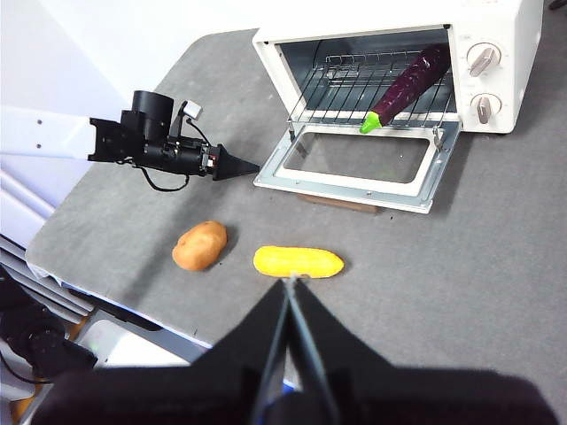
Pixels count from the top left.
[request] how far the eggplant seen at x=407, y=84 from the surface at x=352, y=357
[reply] 0.527 m
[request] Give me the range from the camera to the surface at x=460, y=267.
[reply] 0.492 m
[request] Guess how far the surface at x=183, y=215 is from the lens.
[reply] 0.750 m
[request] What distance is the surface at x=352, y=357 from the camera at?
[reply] 0.082 m
